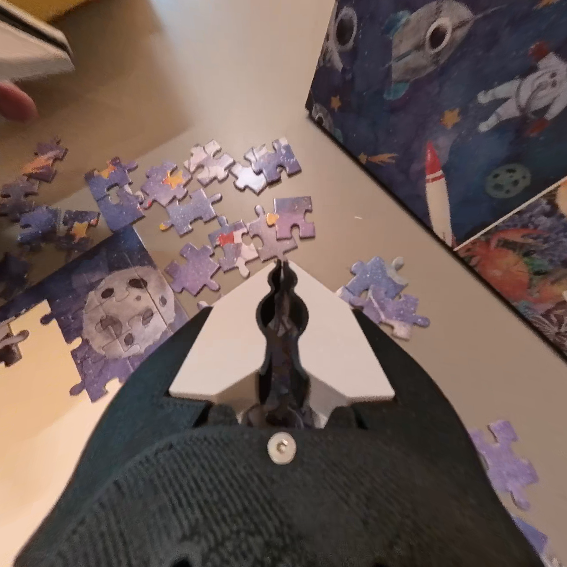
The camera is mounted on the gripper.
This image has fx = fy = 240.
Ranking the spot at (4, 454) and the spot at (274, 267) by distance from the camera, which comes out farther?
The spot at (4, 454), by depth.
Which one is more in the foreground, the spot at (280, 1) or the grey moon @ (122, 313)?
The grey moon @ (122, 313) is closer to the camera.
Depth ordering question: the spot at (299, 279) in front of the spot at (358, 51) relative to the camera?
Yes.
